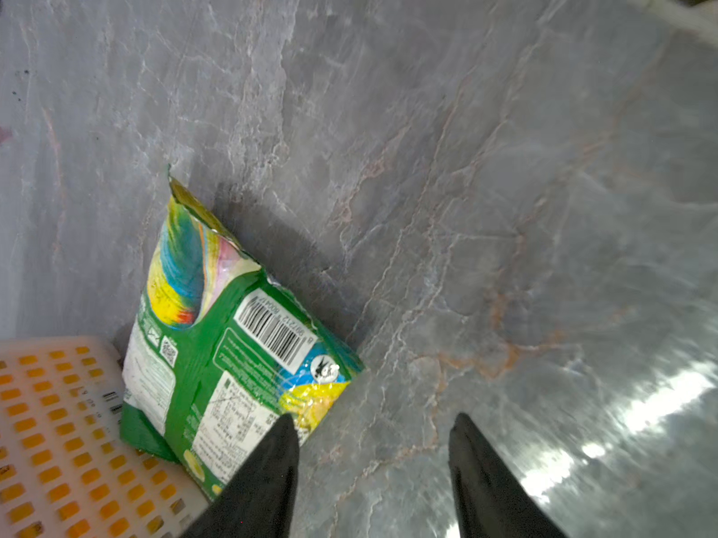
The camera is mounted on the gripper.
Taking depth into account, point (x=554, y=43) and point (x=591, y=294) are 73 millimetres apart.
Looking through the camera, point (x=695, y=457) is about 87 millimetres away.
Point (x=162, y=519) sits 182 millimetres from the camera.
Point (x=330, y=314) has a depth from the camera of 142 millimetres.
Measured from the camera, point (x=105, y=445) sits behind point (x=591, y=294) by 96 millimetres.
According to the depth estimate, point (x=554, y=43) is 89 millimetres from the camera.
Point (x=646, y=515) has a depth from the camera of 95 millimetres.
